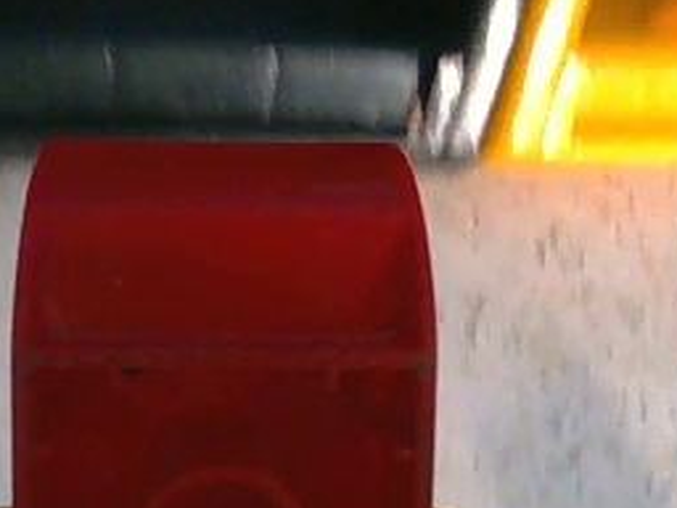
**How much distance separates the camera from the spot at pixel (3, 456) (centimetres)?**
20.8 centimetres

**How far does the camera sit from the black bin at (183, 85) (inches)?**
7.6 inches

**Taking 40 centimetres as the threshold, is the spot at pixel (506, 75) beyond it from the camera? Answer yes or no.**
no

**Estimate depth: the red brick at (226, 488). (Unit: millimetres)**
80 millimetres

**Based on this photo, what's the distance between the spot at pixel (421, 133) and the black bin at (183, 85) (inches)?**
1.9 inches

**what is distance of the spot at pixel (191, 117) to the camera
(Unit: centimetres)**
19.6 centimetres

